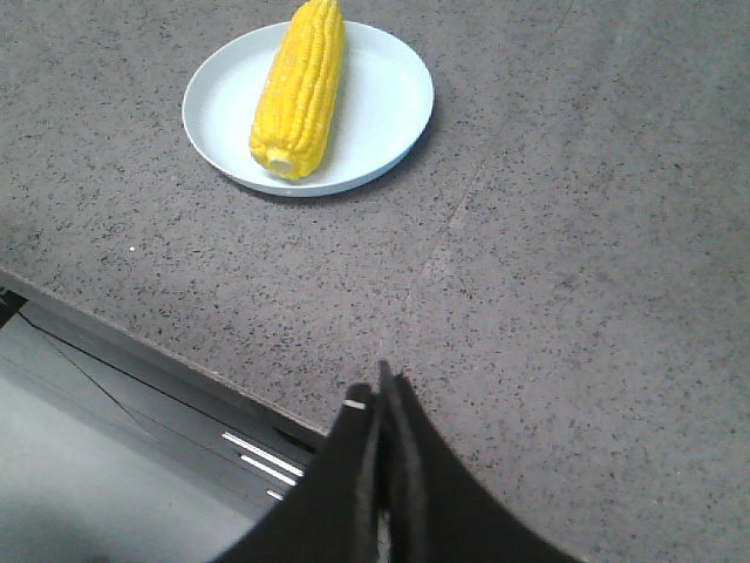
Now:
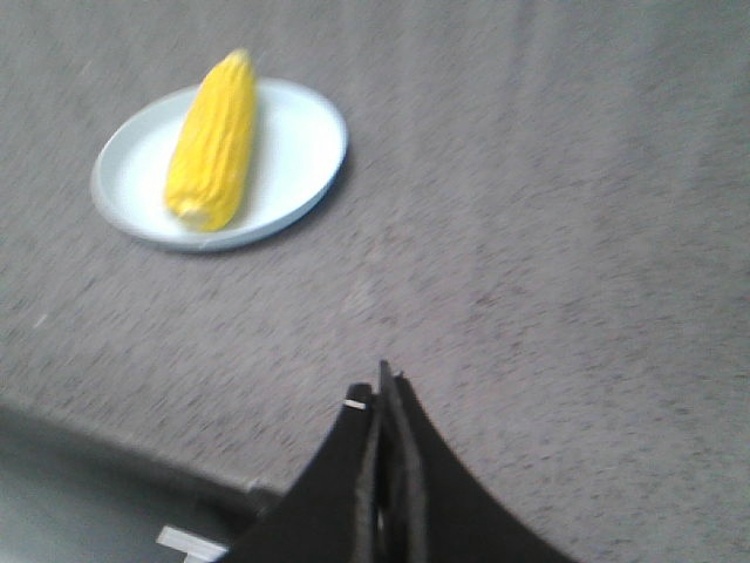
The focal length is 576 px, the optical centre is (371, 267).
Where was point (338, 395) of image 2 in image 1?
[412, 362]
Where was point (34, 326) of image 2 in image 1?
[124, 256]
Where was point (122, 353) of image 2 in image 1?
[207, 293]
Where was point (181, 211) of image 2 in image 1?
[267, 159]
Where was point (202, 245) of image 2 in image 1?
[286, 192]
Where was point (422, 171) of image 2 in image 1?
[513, 136]
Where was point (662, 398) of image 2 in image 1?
[739, 407]
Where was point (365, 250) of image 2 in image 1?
[447, 215]
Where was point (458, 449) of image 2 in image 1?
[525, 434]
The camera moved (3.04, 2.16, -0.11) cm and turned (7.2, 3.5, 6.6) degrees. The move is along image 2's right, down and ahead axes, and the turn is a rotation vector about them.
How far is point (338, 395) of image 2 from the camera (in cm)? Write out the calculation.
In image 1: (412, 362)
Lens distortion: small
With the camera's turn undone = (412, 362) rotated by (-7.2, -3.5, -6.6) degrees = (393, 434)
Shift in x = 393 - 338 = 55 px
Pixels from centre = 393 - 371 = 22 px
Depth = (focal length · move right - pixels from centre · move ahead) / shift = (576 · 3.04 - 22 · (-0.11)) / 55 = (1751.04 - (-2.42)) / 55 = 1753.46 / 55 = 31.9 cm
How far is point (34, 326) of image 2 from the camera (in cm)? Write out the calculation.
In image 1: (124, 256)
Lens distortion: small
With the camera's turn undone = (124, 256) rotated by (-7.2, -3.5, -6.6) degrees = (83, 361)
Shift in x = 83 - 34 = 49 px
Pixels from centre = 83 - 371 = -288 px
Depth = (focal length · move right - pixels from centre · move ahead) / shift = (576 · 3.04 - (-288) · (-0.11)) / 49 = (1751.04 - 31.68) / 49 = 1719.36 / 49 = 35.1 cm
